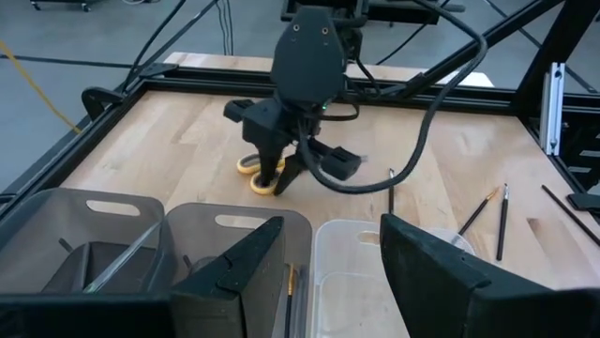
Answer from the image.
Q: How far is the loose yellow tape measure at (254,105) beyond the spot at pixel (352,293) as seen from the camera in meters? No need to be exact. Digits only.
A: Not found
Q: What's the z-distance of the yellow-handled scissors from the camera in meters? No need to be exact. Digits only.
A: 0.44
